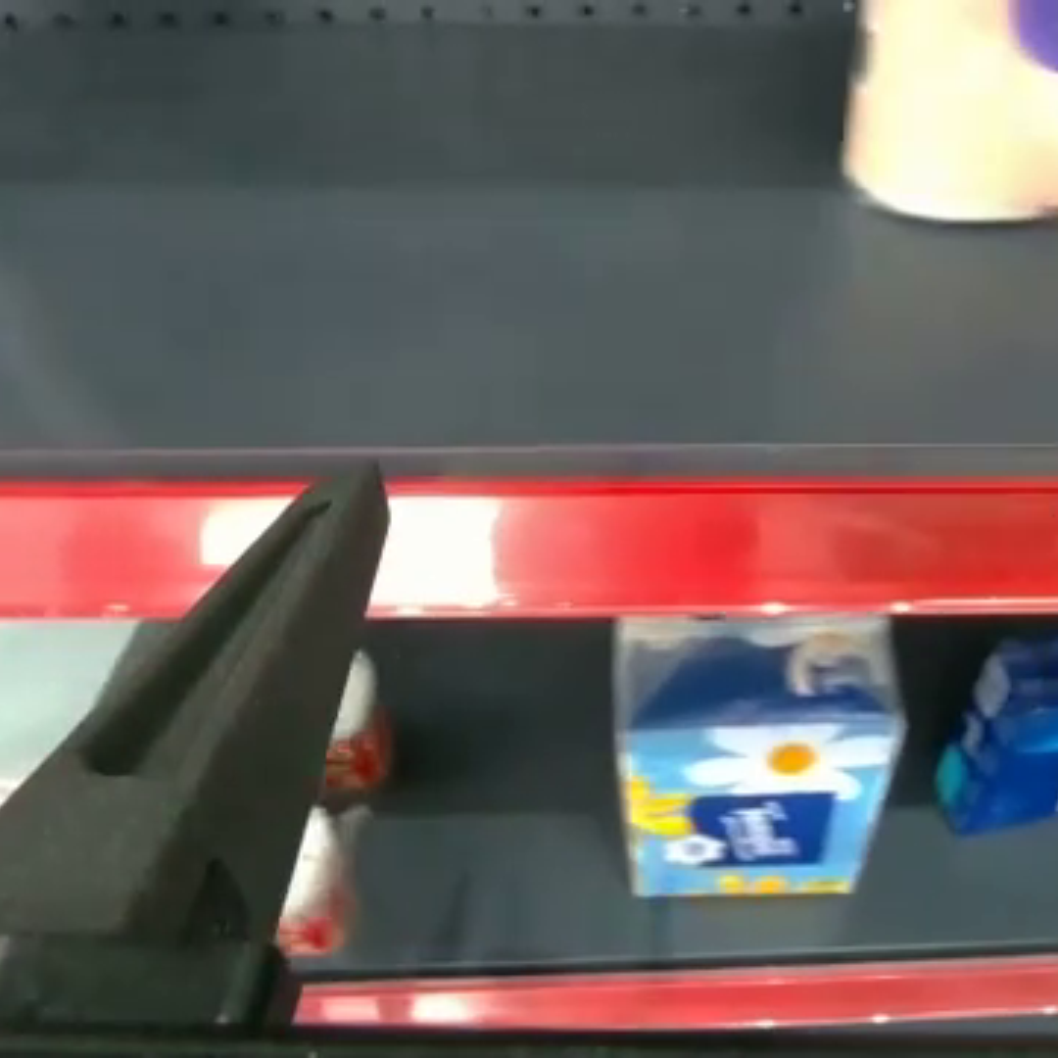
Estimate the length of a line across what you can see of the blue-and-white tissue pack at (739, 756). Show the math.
Actual size ~ 13.5 cm
Endpoints: (621, 756), (894, 756)
Size in pixels = 894 - 621 = 273 px
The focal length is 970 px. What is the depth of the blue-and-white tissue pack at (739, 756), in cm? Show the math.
Distance from the camera = focal length * actual size / size in pixels = 970 * 13.5 / 273 = 48.0 cm
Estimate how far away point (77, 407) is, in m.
0.28
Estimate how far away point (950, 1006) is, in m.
0.60
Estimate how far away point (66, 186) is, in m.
0.35
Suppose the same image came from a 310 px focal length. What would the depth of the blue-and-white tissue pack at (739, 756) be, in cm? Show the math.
Distance from the camera = focal length * actual size / size in pixels = 310 * 13.5 / 273 = 15.3 cm
